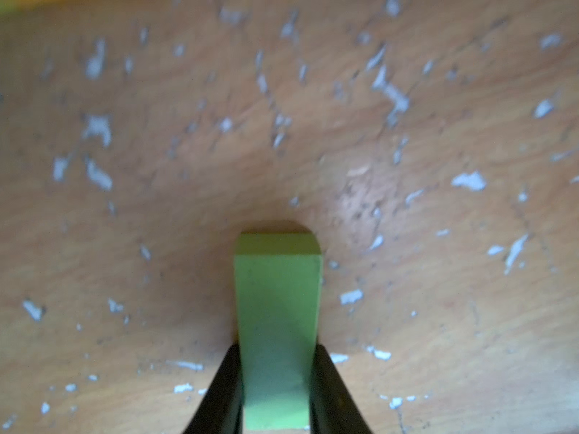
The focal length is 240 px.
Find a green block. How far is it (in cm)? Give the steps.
Location: (284, 296)
Edge pixels: (238, 331), (316, 331)
Size in the image = 316 − 238 = 78 px
Actual size ≈ 2.4 cm
Distance = focal length × actual size / size in the image = 240 × 2.4 / 78 = 7.4 cm
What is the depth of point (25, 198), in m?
0.067
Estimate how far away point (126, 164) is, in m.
0.065
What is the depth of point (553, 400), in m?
0.115
